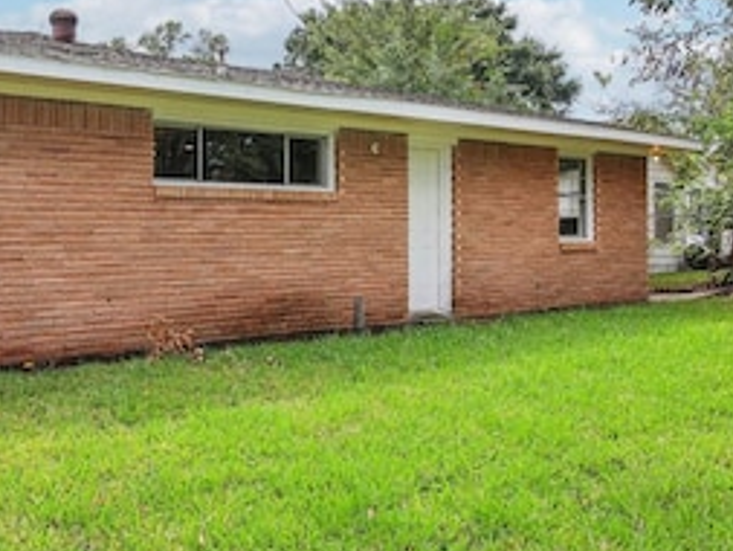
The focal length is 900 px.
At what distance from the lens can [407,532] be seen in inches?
156

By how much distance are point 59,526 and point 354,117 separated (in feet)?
24.9

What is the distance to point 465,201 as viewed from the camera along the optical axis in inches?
501

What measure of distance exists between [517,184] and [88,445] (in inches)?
371

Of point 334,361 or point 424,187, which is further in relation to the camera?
point 424,187

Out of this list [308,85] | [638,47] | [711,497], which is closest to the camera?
[711,497]

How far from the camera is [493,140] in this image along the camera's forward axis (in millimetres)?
13052

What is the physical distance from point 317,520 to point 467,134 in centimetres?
919

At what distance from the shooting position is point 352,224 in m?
11.1

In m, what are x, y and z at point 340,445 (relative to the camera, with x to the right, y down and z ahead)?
(-0.18, 1.00, 5.36)

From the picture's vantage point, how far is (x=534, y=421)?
241 inches

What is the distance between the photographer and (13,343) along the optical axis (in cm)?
789

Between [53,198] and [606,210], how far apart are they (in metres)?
9.60

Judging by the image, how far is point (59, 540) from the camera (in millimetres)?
3589

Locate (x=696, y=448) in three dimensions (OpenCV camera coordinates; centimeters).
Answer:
(182, 99, 564)

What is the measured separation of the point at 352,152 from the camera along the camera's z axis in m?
11.1

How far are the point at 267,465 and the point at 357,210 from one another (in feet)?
21.7

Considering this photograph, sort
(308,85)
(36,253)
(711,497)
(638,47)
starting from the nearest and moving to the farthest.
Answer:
(711,497)
(36,253)
(308,85)
(638,47)

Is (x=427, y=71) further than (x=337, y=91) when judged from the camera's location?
Yes

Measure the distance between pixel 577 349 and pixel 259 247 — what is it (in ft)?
11.3

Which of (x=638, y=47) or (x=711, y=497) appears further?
(x=638, y=47)

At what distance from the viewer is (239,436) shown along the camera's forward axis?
17.9ft

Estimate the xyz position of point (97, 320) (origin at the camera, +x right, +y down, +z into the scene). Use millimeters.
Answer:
(-2672, 446, 8565)
